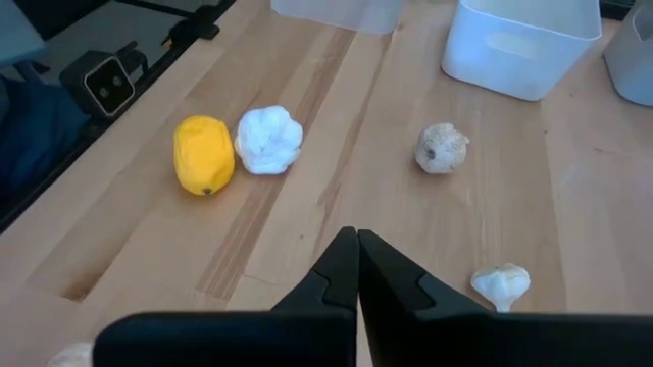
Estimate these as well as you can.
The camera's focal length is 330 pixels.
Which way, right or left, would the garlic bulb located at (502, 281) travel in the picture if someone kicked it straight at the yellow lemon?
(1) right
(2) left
2
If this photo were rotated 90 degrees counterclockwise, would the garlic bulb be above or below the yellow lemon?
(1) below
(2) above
2
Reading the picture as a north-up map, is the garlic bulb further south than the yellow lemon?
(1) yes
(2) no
1
